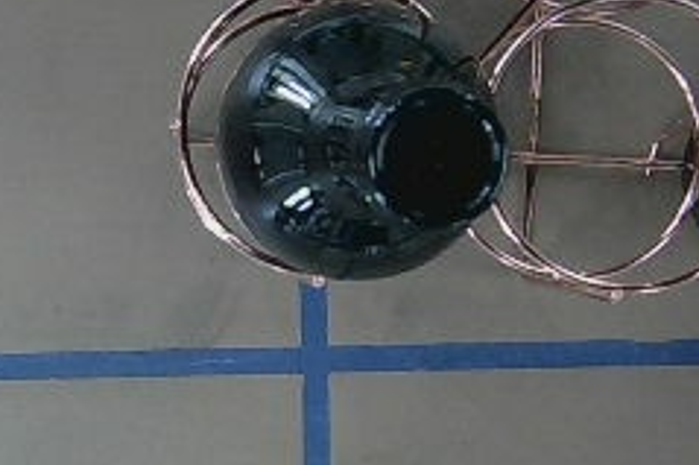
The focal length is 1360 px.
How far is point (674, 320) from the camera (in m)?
0.50
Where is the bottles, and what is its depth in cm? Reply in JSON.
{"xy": [358, 141], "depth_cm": 25.1}
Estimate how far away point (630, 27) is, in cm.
48.7
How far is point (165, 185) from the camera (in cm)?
49.8
